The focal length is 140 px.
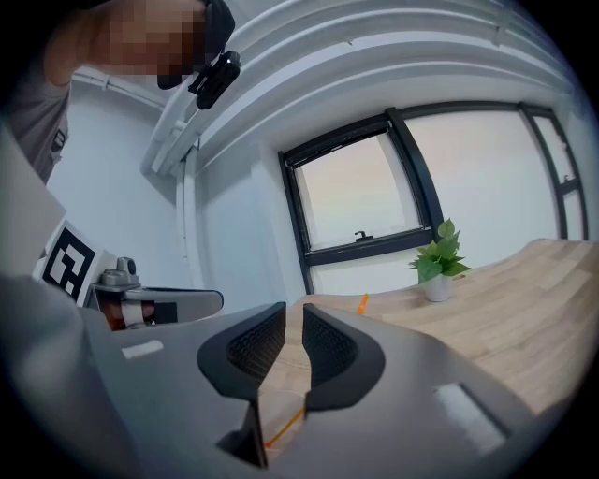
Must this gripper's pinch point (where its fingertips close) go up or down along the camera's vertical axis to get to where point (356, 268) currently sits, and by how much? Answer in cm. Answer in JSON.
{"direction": "down", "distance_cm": 14.5}

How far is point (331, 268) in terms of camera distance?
95.4cm

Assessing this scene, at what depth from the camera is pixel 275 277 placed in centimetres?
76.4

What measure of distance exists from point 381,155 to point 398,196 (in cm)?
29.7

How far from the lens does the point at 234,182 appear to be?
36.31 inches

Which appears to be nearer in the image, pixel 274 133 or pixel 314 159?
pixel 274 133

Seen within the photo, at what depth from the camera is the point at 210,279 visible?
108.8cm

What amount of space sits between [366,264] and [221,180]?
1.231m

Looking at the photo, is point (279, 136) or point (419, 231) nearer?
point (419, 231)

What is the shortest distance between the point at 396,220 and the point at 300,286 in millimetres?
742

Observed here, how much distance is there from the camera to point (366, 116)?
731mm

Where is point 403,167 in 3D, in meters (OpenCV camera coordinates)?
(0.655, -0.442, 0.721)

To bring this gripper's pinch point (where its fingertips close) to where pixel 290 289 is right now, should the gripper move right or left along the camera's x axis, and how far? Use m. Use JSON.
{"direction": "left", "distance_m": 0.047}

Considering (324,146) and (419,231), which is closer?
(419,231)

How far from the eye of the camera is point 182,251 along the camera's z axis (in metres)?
0.885

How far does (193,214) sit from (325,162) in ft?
3.402

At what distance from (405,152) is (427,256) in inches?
28.97

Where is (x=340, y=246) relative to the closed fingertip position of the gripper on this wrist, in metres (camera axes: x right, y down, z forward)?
(0.271, 0.003, 0.798)

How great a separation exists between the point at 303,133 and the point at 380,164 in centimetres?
56.2

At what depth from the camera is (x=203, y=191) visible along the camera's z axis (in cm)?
111.2

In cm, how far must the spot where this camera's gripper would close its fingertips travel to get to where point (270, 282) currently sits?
73.3

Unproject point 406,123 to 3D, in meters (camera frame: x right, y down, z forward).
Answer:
(0.717, -0.773, 0.655)

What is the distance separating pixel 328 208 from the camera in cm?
95.1

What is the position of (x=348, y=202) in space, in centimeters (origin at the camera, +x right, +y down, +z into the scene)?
(32.2, -23.4, 89.4)

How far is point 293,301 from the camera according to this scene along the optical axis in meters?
0.777
